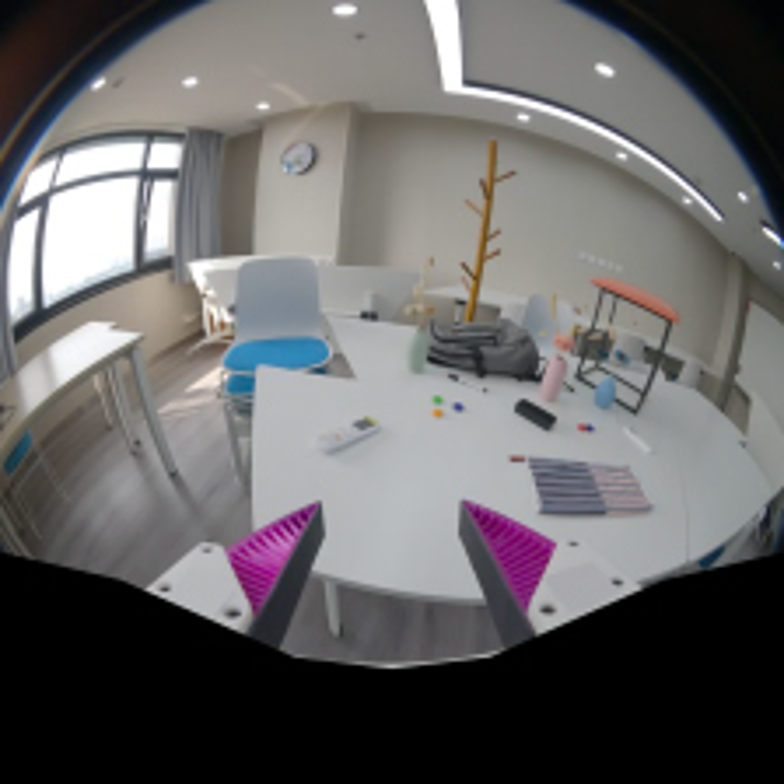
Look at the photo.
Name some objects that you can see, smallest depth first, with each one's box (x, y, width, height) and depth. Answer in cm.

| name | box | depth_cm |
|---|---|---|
| striped cloth | [528, 458, 123, 56] | 58.1 |
| white remote control | [315, 416, 67, 36] | 70.1 |
| black case | [514, 399, 42, 31] | 84.3 |
| white chair | [556, 298, 25, 38] | 89.0 |
| pink bottle | [539, 354, 28, 48] | 92.5 |
| blue egg-shaped object | [595, 374, 21, 36] | 93.2 |
| green bottle | [410, 326, 20, 48] | 98.4 |
| gray backpack | [427, 318, 112, 64] | 106.0 |
| wooden coat rack | [462, 140, 52, 182] | 120.6 |
| black metal stand | [574, 287, 98, 126] | 121.6 |
| white chair | [220, 259, 112, 231] | 134.6 |
| white chair | [522, 294, 34, 52] | 185.9 |
| wall clock | [280, 144, 35, 31] | 211.7 |
| white chair | [500, 301, 25, 25] | 219.6 |

